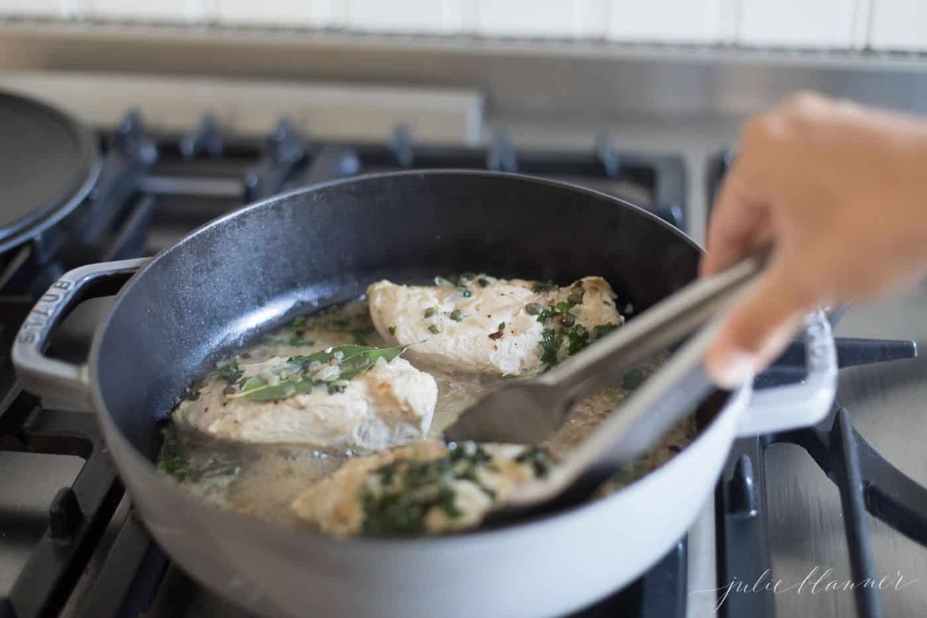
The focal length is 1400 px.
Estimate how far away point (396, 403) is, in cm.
70.8
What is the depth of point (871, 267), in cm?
51.9
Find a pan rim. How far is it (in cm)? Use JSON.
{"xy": [365, 539], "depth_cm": 54.0}
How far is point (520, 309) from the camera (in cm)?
77.4
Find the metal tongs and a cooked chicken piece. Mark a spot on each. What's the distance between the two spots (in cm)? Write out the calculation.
Metal tongs: pixel (597, 374), depth ≈ 61.2 cm
Cooked chicken piece: pixel (320, 407), depth ≈ 70.6 cm
Offset in the image plane ≈ 13.3 cm
Depth offset = 70.6 − 61.2 = 9.4 cm
Straight-line distance = √(offset in the image plane² + depth offset²) = √(13.3² + 9.4²) = 16.3 cm
